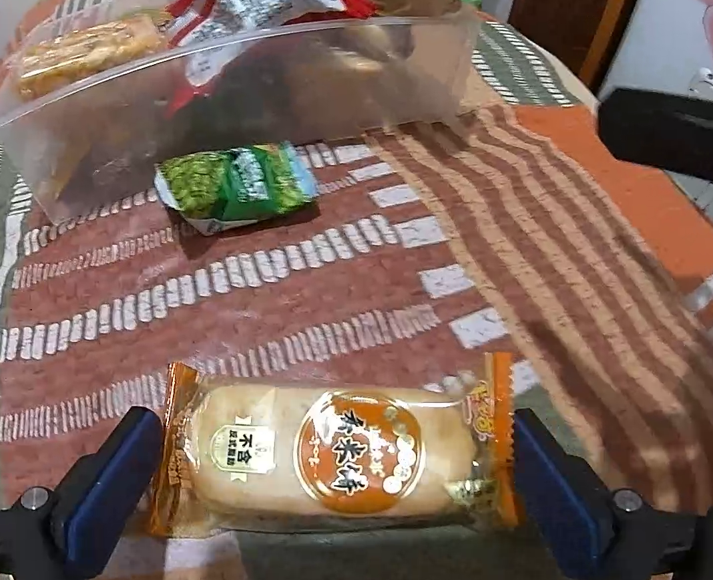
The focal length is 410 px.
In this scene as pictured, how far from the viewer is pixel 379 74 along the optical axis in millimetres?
198

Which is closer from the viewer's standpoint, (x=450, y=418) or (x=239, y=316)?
(x=450, y=418)

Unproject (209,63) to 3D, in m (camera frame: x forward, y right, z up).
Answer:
(0.150, -0.062, 0.098)

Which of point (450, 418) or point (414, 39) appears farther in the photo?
point (414, 39)

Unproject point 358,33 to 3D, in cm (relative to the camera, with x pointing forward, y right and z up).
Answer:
(16.9, 0.2, 12.3)

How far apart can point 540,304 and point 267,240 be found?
115 millimetres

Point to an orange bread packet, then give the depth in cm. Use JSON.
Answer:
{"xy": [333, 456], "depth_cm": 8.9}

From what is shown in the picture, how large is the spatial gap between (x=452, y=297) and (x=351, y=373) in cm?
4.9

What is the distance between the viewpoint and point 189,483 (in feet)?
0.32

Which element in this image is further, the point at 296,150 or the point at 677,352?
the point at 296,150

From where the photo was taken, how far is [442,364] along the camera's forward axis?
0.441ft

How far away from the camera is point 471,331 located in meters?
0.14

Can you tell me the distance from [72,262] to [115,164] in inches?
2.03

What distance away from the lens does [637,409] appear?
12.5 cm

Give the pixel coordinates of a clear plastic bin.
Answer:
(266, 85)

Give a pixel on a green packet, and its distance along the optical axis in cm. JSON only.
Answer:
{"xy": [243, 188], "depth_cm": 16.2}

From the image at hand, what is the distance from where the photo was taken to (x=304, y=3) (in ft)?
0.50

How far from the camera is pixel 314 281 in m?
0.15

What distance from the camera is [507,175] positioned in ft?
0.68

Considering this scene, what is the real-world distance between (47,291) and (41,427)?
0.217 ft
